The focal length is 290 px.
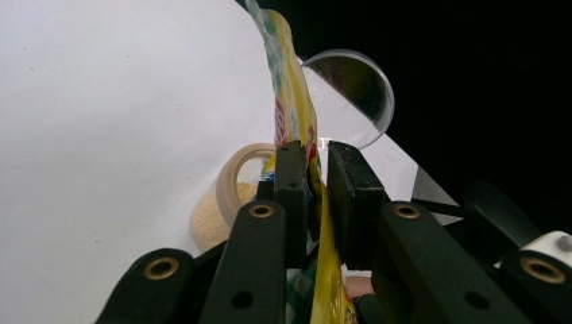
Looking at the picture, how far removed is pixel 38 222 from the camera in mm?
213

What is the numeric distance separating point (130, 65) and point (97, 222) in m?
0.172

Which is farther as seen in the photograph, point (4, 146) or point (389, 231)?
point (4, 146)

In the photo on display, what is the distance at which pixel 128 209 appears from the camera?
0.246m

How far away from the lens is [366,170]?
0.089 m

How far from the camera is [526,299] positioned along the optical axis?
0.055m

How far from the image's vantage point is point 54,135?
244 millimetres

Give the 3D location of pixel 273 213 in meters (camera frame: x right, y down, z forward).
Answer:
(-0.003, 0.013, 0.073)

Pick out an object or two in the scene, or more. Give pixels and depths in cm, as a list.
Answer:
- small round container (236, 185): 20.4 cm

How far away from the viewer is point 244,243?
0.207 feet

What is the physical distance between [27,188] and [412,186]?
462 millimetres

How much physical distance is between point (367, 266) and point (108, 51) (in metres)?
0.338

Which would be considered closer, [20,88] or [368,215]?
[368,215]

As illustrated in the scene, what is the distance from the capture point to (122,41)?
0.320 m

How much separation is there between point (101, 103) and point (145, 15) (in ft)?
0.474

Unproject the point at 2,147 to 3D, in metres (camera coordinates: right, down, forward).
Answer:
(-0.217, -0.011, 0.222)

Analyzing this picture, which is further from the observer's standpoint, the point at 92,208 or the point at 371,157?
the point at 371,157

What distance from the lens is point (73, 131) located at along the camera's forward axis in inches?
9.97
